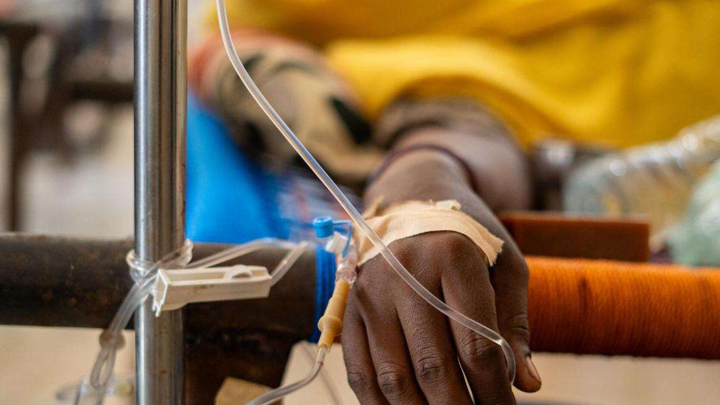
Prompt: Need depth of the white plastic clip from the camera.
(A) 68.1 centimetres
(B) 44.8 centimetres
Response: (B) 44.8 centimetres

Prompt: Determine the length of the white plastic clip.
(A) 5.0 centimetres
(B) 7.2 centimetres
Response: (A) 5.0 centimetres

